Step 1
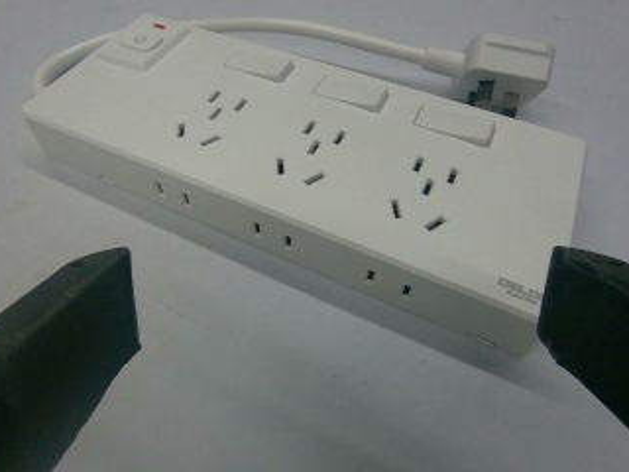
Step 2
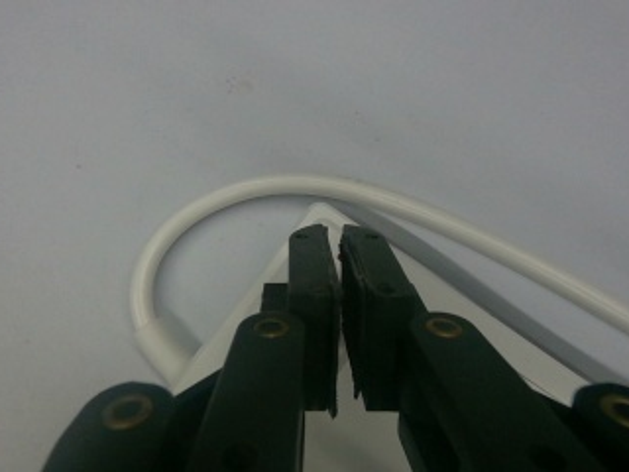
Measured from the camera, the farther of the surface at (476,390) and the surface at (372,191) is the surface at (372,191).
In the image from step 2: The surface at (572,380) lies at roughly 11 centimeters from the camera.
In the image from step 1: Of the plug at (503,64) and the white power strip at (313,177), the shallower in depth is the white power strip.
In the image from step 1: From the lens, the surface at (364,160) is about 16 centimeters away.
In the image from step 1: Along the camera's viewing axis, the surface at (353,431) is 13 centimeters out.
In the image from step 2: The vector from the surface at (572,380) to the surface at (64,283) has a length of 16 centimeters.
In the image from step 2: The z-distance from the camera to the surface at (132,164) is 15 centimeters.
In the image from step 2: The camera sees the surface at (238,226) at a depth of 15 centimeters.
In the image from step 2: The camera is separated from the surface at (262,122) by 16 centimeters.
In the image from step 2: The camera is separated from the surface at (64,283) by 14 centimeters.
